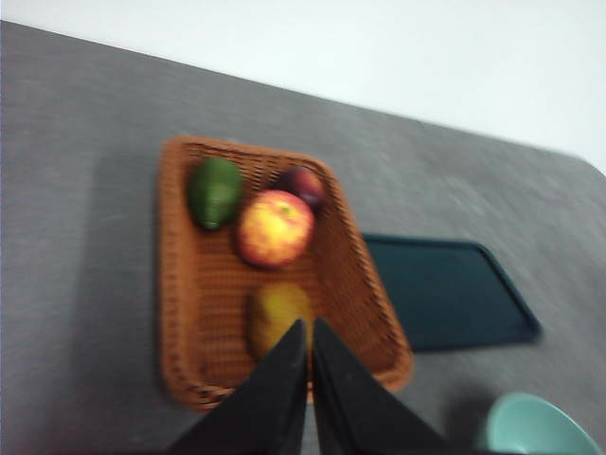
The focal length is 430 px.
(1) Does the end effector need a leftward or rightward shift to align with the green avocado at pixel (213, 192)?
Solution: Left, that's it.
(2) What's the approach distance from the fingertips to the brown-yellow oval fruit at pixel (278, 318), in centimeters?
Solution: That'd be 18.9 centimeters.
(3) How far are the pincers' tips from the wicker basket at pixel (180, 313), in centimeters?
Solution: Estimated at 20.9 centimeters.
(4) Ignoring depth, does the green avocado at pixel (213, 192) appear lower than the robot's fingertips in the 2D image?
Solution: No.
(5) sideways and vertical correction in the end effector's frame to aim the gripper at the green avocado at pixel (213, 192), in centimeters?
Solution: Move 9.3 centimeters left and 4.1 centimeters down.
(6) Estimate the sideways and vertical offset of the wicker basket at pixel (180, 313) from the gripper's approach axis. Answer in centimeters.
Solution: Go 9.4 centimeters left and 9.3 centimeters down.
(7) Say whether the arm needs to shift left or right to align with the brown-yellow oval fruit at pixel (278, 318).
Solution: Left, no doubt.
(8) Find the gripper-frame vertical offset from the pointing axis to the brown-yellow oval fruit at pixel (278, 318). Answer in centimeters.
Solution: Move 11.6 centimeters down.
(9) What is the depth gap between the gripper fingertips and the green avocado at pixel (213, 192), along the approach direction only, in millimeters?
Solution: I'd say 291 millimeters.
